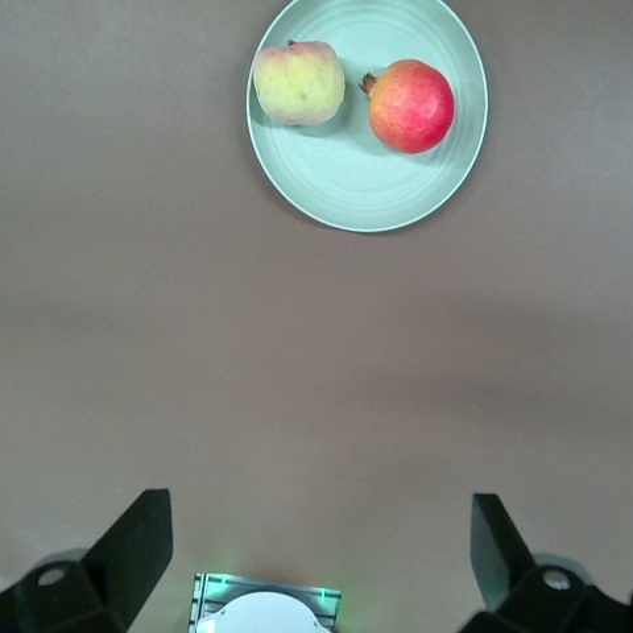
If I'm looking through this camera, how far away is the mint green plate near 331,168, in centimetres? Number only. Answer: 50.9
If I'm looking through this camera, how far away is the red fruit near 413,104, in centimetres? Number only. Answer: 42.9
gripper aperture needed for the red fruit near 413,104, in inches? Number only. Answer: 2.9
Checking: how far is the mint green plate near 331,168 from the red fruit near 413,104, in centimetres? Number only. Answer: 11.2
